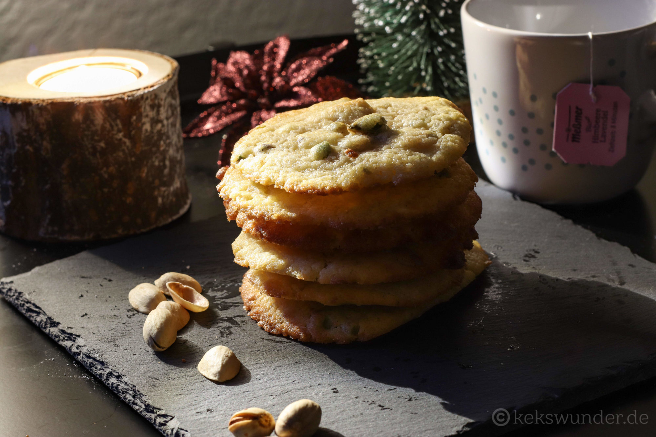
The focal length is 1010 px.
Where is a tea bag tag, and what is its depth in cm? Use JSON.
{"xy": [591, 125], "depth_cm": 38.3}
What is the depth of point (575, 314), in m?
0.328
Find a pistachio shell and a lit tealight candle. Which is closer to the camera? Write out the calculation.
Pistachio shell: pixel (177, 279), depth ~ 34.8 cm
Lit tealight candle: pixel (88, 75), depth ~ 39.9 cm
Depths: 34.8 < 39.9
Closer: pistachio shell
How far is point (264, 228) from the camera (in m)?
0.315
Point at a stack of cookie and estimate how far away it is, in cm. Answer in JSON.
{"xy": [353, 215], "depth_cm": 30.3}
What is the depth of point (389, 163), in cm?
30.2
